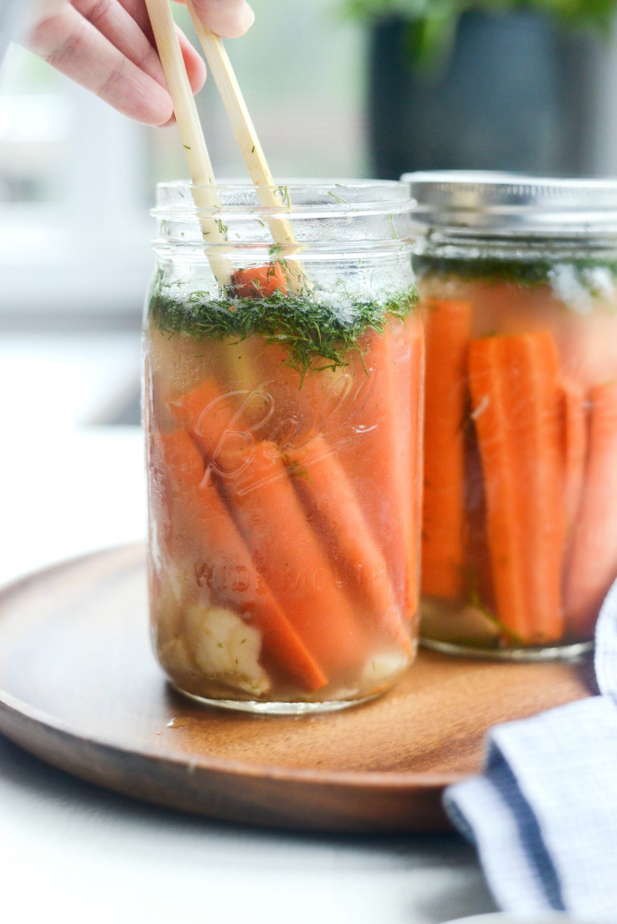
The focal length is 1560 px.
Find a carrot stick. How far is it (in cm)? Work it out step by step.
Position in the image: (522, 478)
Edge pixels: (511, 336), (533, 641)
Size in pixels = √((533 − 511)² + (641 − 336)²) = 306 px
True size ≈ 10.7 cm
Distance = focal length × true size / size in pixels = 1560 × 10.7 / 306 = 54.5 cm
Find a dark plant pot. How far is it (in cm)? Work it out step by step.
Position in the image: (486, 99)
Edge pixels: (369, 108), (595, 91)
Size in pixels = √((595 − 369)² + (108 − 91)²) = 227 px
True size ≈ 14.6 cm
Distance = focal length × true size / size in pixels = 1560 × 14.6 / 227 = 100.3 cm
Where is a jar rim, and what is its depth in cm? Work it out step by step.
Position in the image: (288, 197)
Edge pixels: (156, 199), (410, 195)
Size in pixels = √((410 − 156)² + (199 − 195)²) = 254 px
True size ≈ 8.2 cm
Distance = focal length × true size / size in pixels = 1560 × 8.2 / 254 = 50.4 cm
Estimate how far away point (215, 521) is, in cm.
50.1
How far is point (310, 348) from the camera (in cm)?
48.8
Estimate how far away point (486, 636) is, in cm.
56.1
